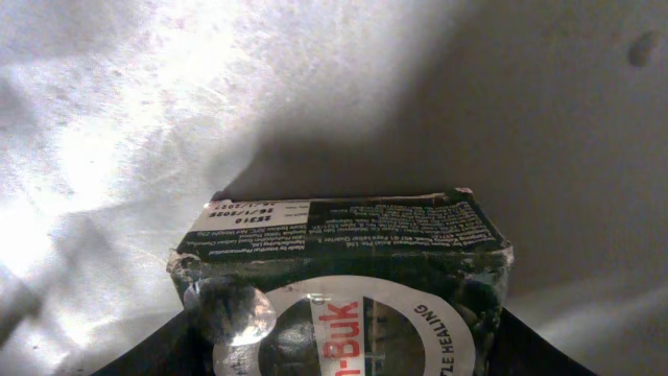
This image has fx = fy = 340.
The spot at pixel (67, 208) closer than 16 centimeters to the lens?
yep
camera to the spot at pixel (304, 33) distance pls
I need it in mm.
about 66 millimeters
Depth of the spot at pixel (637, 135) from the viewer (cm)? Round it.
about 8 centimeters
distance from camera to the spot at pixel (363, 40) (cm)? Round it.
about 7 centimeters
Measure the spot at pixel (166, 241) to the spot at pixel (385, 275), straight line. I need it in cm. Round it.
about 6 centimeters
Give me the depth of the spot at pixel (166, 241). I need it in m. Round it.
about 0.09 meters
